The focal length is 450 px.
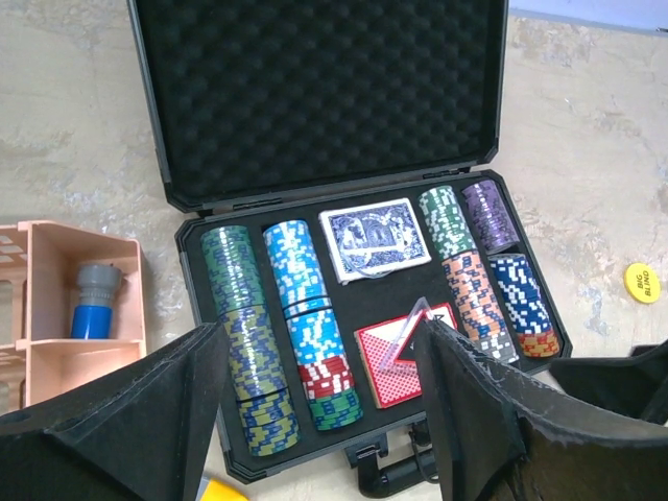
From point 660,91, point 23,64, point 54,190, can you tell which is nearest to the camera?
point 54,190

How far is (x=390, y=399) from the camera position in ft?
1.167

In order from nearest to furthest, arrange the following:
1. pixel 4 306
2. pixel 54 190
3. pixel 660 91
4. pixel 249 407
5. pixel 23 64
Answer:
1. pixel 249 407
2. pixel 4 306
3. pixel 54 190
4. pixel 23 64
5. pixel 660 91

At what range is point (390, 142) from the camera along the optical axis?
17.30 inches

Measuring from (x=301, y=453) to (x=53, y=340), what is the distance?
0.610ft

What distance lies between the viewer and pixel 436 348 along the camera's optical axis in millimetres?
132

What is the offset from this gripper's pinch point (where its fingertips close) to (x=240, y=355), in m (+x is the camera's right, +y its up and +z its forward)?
(-0.066, -0.052, 0.187)

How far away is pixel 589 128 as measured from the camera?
1.998ft

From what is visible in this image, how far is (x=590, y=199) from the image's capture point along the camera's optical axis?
0.565m

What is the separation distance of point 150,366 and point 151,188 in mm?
358

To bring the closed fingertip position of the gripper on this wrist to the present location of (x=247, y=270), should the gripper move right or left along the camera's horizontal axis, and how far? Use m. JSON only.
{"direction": "left", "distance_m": 0.064}

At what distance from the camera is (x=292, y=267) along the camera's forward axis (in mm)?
365

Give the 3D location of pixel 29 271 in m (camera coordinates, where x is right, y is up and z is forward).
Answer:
(-0.197, -0.014, 0.293)

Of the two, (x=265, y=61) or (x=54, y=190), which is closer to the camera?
(x=265, y=61)

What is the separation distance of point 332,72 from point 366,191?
11.0 cm

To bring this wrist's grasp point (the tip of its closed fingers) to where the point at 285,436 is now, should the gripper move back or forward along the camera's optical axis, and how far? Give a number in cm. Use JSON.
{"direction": "forward", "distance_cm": 17.4}

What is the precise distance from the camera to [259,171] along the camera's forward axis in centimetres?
39.8

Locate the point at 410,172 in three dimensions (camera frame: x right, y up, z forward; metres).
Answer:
(0.075, 0.076, 0.437)

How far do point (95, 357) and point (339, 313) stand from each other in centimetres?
19.2

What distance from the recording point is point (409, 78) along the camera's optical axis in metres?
0.428

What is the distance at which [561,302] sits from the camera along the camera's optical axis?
502 millimetres

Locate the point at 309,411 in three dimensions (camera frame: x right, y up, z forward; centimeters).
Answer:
(-1.9, -12.5, 34.5)

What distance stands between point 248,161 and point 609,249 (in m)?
0.451

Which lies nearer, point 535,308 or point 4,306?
point 4,306

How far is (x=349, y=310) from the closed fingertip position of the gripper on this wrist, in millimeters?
232

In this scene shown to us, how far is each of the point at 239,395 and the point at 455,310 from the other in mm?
201
